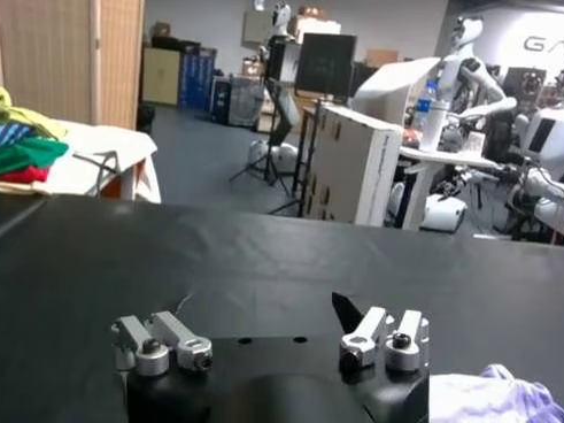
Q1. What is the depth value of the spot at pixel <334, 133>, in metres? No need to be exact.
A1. Around 1.71 m.

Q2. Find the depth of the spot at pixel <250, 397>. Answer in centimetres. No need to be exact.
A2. Around 13 cm.

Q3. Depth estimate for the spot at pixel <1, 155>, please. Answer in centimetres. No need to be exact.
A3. Around 56 cm.

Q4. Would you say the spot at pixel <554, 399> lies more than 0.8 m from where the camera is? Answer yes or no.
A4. No.

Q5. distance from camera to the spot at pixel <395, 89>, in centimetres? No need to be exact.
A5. Around 250 cm.

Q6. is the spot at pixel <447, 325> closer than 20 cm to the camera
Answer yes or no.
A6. No.

